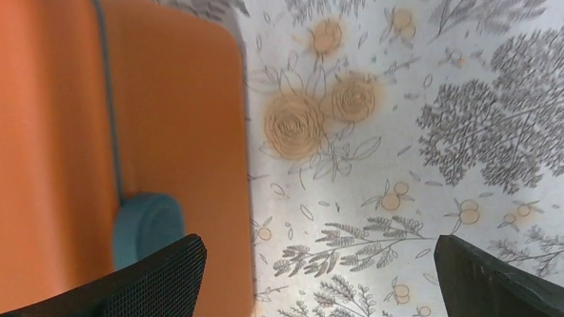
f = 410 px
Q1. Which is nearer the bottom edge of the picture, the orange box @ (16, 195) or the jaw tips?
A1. the jaw tips

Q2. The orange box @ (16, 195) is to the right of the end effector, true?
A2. nope

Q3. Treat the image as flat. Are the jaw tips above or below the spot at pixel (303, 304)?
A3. above

